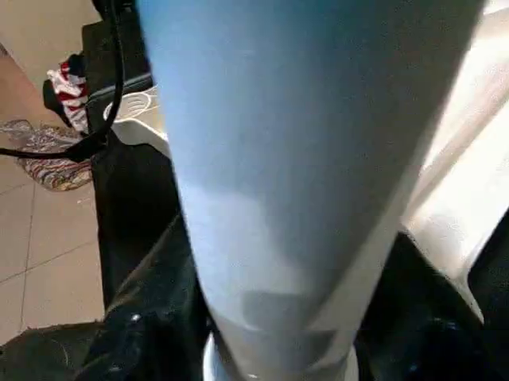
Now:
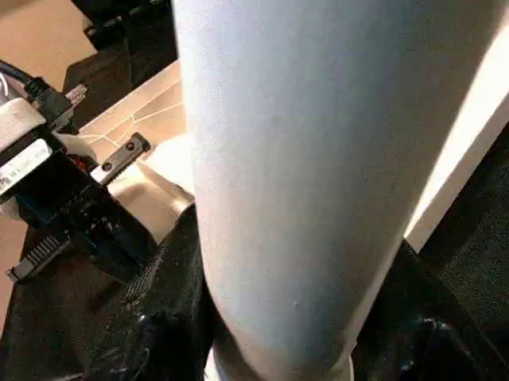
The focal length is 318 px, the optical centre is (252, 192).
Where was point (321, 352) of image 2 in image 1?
on the gripper
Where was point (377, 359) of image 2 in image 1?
on the gripper
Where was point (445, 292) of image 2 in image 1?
on the gripper
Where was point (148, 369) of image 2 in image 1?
on the gripper
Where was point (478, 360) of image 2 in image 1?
on the gripper
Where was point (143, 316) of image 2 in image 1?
on the gripper
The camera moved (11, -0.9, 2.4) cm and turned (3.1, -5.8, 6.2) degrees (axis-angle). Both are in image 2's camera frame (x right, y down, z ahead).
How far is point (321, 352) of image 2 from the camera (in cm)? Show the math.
Match in image 1: it moves with the camera, so can't triangulate
Estimated depth ~ 7.1 cm
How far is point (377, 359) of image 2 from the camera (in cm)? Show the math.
Match in image 1: it moves with the camera, so can't triangulate
Estimated depth ~ 7.2 cm
